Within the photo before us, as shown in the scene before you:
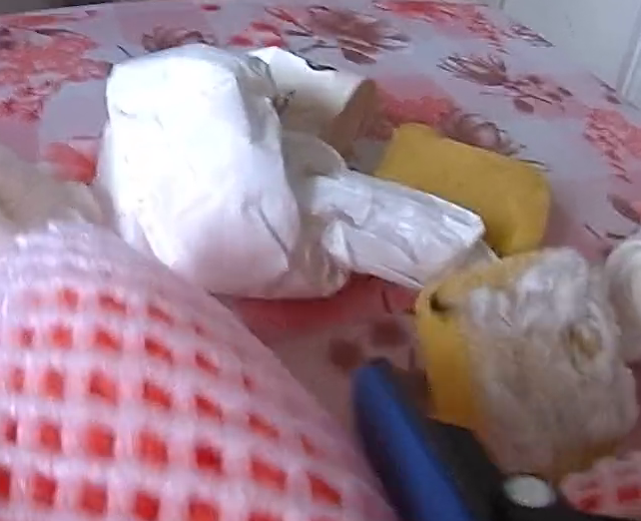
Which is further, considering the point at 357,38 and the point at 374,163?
the point at 357,38

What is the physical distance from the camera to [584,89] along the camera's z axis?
0.408 meters

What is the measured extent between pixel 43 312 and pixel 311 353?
0.105 m

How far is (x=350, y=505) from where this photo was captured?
8.7cm

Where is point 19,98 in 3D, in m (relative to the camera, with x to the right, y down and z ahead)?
(-0.146, -0.080, 0.269)

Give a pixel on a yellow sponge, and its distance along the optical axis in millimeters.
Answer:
[472, 181], 225 millimeters

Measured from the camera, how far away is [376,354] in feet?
0.647

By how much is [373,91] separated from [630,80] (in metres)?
0.977

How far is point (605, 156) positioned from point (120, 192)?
0.289 meters

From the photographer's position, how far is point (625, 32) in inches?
38.73

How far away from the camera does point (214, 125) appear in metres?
0.164

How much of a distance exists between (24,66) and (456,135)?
236 mm

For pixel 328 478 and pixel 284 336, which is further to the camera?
pixel 284 336

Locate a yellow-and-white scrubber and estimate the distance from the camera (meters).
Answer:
(531,362), 0.158 meters

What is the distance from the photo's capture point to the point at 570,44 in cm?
113.8

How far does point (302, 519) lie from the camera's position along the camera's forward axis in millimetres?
82

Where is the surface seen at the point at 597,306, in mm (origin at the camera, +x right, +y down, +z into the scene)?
(82, 14, 166)

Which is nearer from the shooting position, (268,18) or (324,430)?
(324,430)

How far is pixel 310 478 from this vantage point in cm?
8.8

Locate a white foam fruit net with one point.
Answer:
[153,470]
